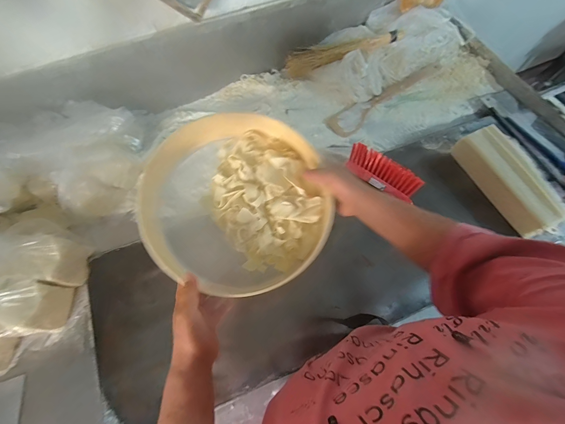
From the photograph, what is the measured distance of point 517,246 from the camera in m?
0.323

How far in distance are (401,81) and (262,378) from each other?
0.817 metres

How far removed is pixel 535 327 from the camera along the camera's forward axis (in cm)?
22.0

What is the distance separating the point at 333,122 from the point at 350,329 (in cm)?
51.3

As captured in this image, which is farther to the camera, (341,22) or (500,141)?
(341,22)

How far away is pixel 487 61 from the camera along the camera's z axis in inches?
31.33

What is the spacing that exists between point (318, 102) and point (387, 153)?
0.790 feet

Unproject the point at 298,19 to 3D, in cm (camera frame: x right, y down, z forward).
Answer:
(4.2, -49.5, 70.3)

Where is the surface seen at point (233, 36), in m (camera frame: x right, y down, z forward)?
(-0.120, -0.426, 0.665)

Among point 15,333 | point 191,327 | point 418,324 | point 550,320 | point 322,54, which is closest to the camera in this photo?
point 550,320

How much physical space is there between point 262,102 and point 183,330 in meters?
0.623

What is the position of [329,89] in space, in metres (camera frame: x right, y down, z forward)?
(0.132, -0.342, 0.761)

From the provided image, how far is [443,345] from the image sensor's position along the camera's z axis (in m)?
0.250

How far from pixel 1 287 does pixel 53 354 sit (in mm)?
152

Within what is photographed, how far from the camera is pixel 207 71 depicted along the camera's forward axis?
714mm

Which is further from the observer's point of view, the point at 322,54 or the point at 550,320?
the point at 322,54

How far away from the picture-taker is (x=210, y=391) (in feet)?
1.108

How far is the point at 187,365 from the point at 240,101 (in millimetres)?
665

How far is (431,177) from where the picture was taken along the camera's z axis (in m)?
0.683

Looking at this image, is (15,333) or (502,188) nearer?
(15,333)

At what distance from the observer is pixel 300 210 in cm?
45.8

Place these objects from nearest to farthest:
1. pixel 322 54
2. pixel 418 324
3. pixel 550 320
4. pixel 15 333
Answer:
pixel 550 320 → pixel 418 324 → pixel 15 333 → pixel 322 54

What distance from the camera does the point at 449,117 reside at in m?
0.767
